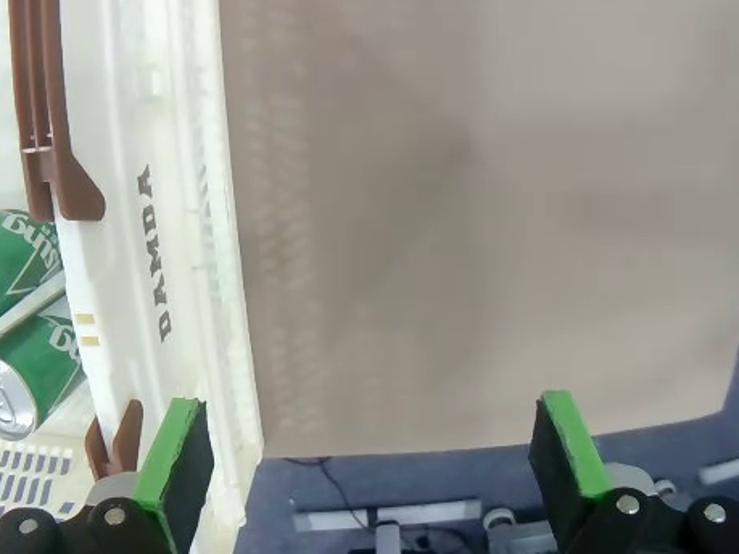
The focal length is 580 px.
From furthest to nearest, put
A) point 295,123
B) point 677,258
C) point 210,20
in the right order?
1. point 677,258
2. point 295,123
3. point 210,20

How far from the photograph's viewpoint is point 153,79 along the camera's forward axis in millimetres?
221

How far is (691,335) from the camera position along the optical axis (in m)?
0.385

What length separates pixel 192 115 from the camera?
0.268 meters

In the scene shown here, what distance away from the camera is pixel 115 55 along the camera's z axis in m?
0.172

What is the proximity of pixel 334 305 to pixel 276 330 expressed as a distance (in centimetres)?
4.3

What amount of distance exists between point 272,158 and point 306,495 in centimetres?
132.1

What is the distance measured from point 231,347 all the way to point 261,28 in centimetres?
19.1

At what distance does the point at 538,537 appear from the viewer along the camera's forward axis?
1.349 meters

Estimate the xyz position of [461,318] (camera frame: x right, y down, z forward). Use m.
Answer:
(0.060, 0.027, 0.377)

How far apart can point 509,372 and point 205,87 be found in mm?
267

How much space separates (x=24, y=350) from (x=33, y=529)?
204 mm

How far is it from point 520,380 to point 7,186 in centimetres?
38.1

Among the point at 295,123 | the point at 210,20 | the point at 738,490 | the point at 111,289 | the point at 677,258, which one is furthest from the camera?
the point at 738,490

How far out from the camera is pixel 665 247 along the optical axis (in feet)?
1.190

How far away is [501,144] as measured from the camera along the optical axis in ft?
1.118

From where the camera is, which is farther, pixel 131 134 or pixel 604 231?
pixel 604 231

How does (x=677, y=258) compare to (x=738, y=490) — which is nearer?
(x=677, y=258)

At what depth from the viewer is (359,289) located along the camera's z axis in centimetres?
37.0

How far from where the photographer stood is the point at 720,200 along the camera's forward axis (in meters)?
0.352

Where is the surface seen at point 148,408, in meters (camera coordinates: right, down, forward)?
(-0.080, 0.049, 0.200)

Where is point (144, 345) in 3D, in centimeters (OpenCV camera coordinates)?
(-8.0, 2.5, 19.8)
